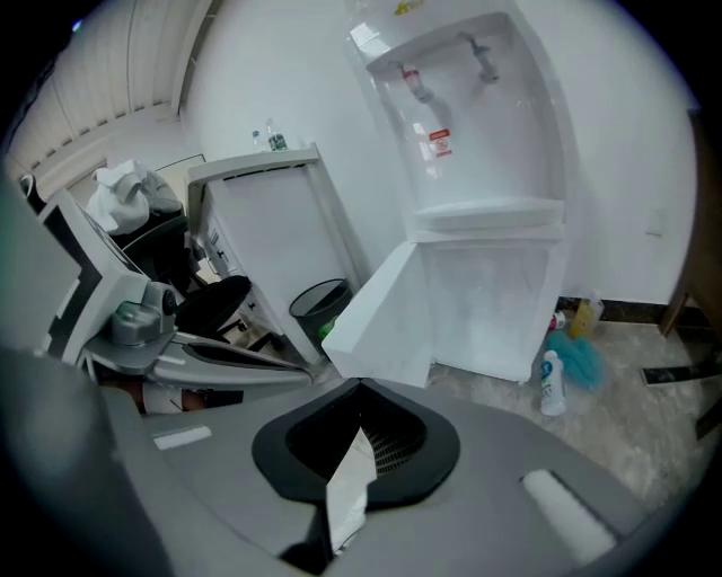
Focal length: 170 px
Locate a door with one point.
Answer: (384, 321)
